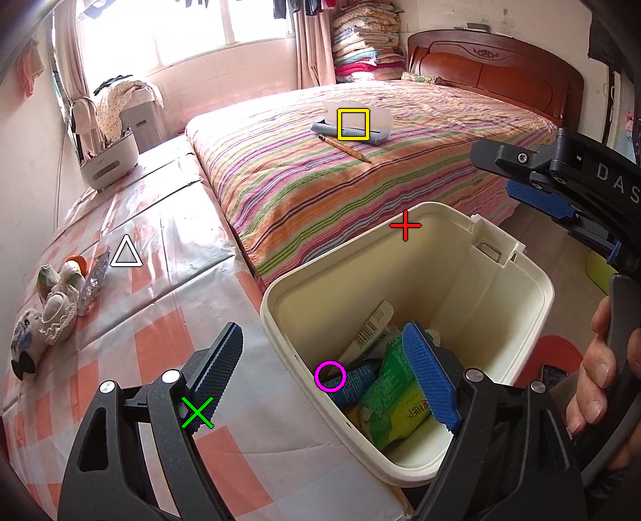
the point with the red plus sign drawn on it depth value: 23.3 cm
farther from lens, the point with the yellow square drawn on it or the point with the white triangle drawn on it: The point with the yellow square drawn on it
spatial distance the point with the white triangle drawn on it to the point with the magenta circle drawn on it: 31.8 cm
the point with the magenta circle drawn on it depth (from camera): 27.5 cm
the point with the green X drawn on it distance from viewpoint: 6.3 cm
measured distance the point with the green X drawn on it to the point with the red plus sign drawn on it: 22.8 cm
